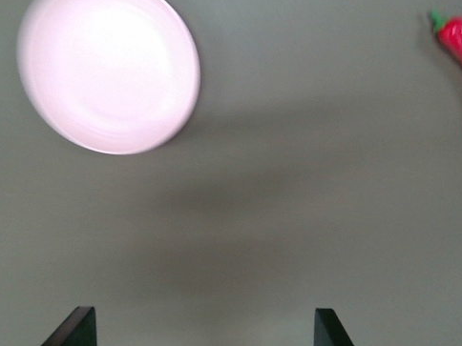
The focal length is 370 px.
- how much do we shift the wrist sideways to center the fingers on the pink plate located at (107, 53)
In centimeters, please. A rough figure will do.
= left 13
- 60 centimeters forward along the gripper axis — would that still leave it short of the pink plate? True or false?
= false
- Side offset from my fingertips to the red chili pepper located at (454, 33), in centimeters? A rough figure will do.
= right 26
- Along the approach direction, how far is the red chili pepper past the fingertips, in centimeters? A rough figure will do. Just the number.
= 27
